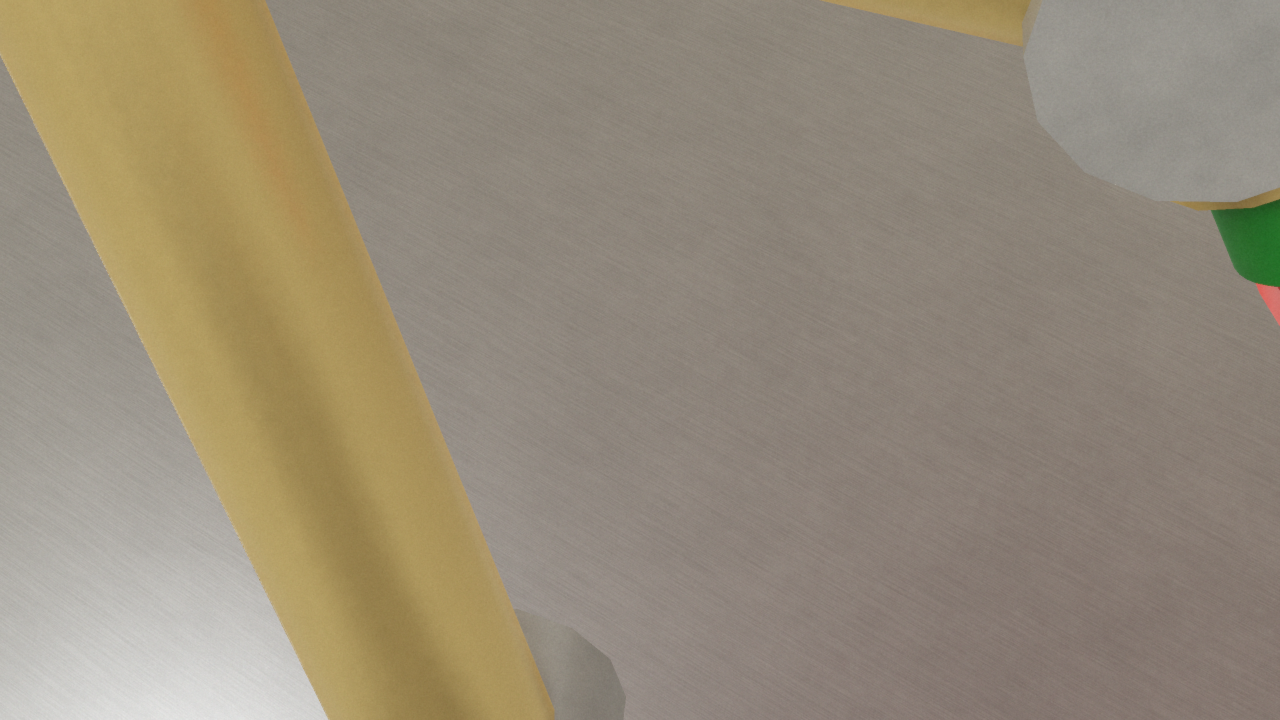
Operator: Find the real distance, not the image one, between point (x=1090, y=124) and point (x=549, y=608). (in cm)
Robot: approx. 56.9 cm
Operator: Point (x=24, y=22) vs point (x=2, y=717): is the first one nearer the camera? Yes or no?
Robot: yes
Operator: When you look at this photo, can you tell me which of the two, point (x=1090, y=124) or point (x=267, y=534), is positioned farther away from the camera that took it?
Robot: point (x=267, y=534)
